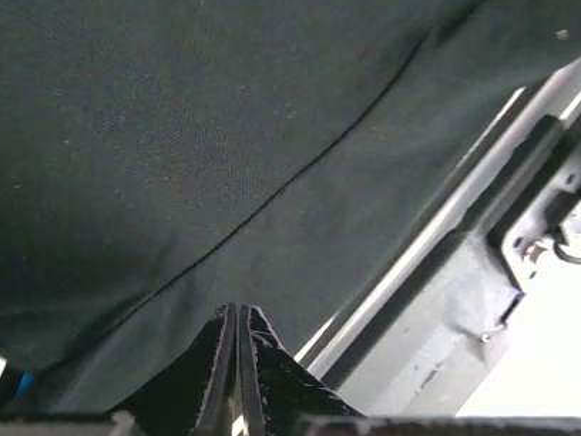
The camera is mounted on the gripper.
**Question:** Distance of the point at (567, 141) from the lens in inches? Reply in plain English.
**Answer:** 11.4 inches.

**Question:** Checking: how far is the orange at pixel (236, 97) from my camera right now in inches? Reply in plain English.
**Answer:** I don't see the orange anywhere in the frame.

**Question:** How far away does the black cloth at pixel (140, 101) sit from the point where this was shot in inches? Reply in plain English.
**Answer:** It's 5.4 inches away.

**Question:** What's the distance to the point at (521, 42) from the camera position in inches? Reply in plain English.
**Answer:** It's 8.5 inches away.

